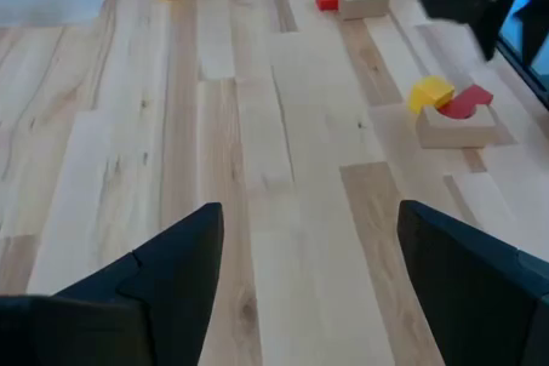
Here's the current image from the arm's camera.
Tell me whether the jaws would still fall short of the pale wooden block at (444, 131) once pushed 20 inches along their axis.
A: No B: Yes

A: No

For alignment with the pale wooden block at (444, 131), would you move the gripper left or right?
A: left B: right

B: right

